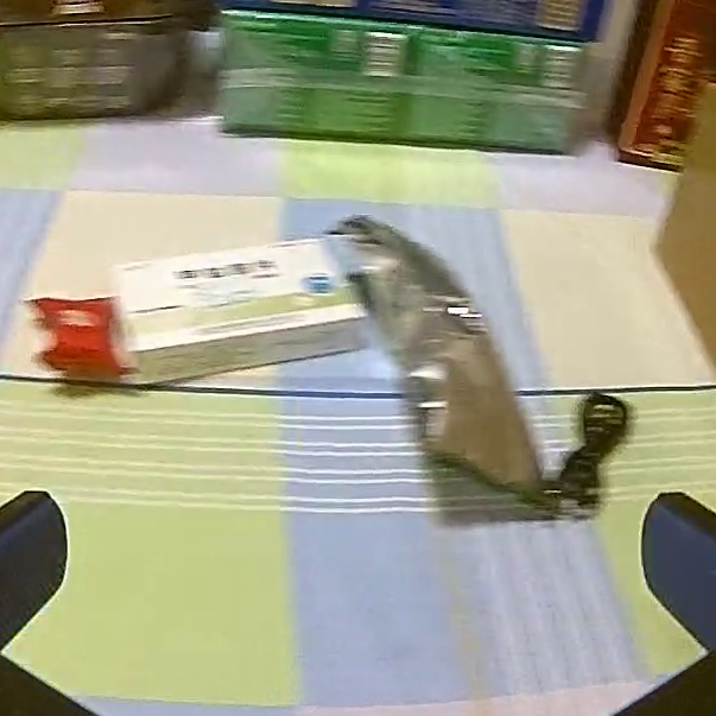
- Which side of the small red packet at (75, 330), right or left in the camera view, faces away from the silver foil pouch?
= left
- Swiping on a touchscreen showing this image from the silver foil pouch straight over to the small red packet at (75, 330), would the swipe go right or left?
= left
- If this photo were printed and then turned round through a half circle, which side would the dark basket at (75, 6) be on, right or left?
= right
